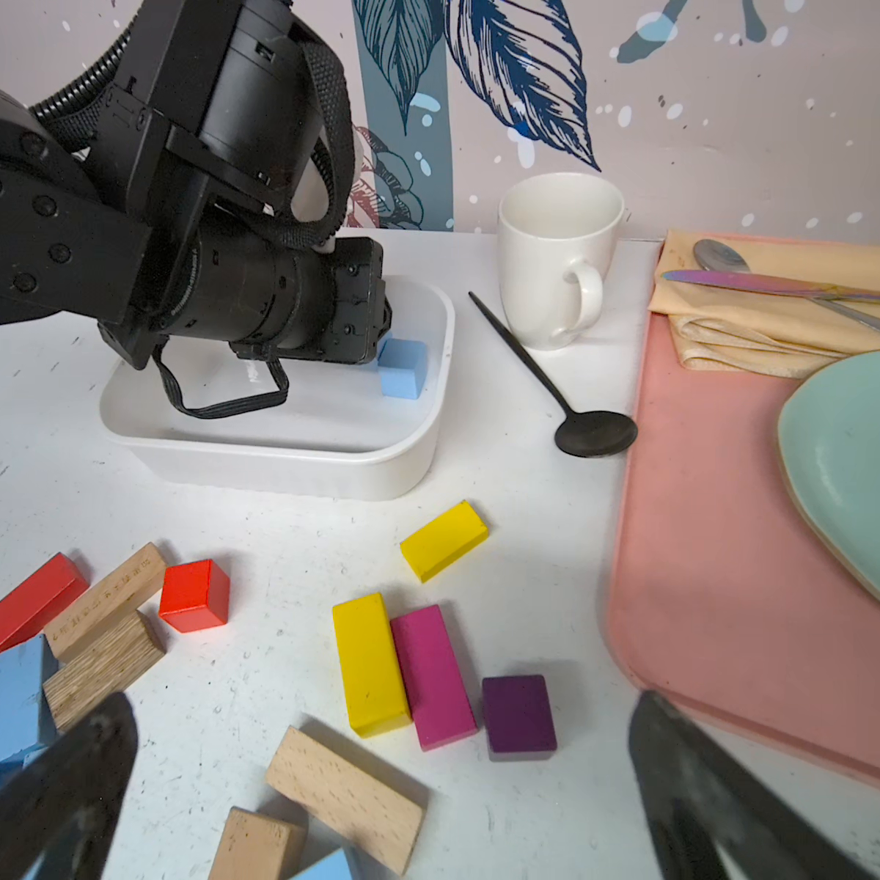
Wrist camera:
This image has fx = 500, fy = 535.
If both were the same real size, which would look bigger in the photo: the pink bar at (438,701) or the white ceramic mug? Answer: The pink bar.
Should an alarm that triggers when the white ceramic mug is right of the gripper in the camera view stay silent? Answer: No.
Suppose a depth sensor's output is colored so far things are bright and near things are dark. Which of the yellow bar at (375,691) or the white ceramic mug shows up brighter? Answer: The white ceramic mug.
Does the yellow bar at (375,691) sit sideways between the white ceramic mug and the image's right edge? Answer: No.
